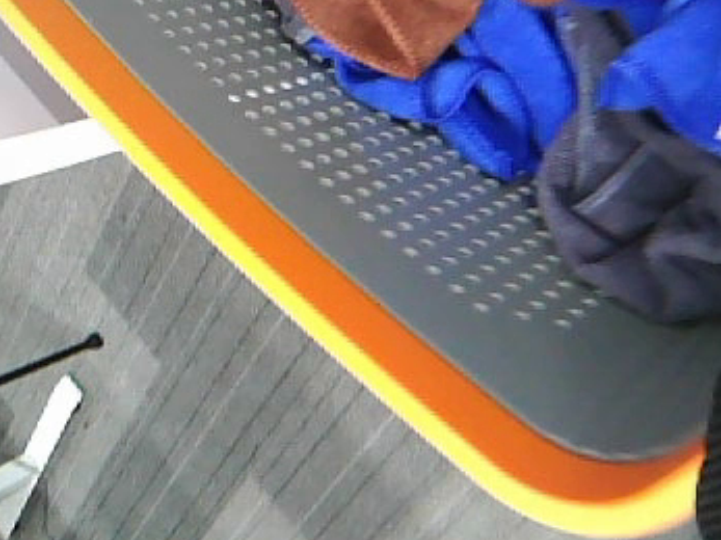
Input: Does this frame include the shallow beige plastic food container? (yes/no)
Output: No.
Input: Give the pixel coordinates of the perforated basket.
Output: [318, 169]
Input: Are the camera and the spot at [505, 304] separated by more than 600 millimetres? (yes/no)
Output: No.
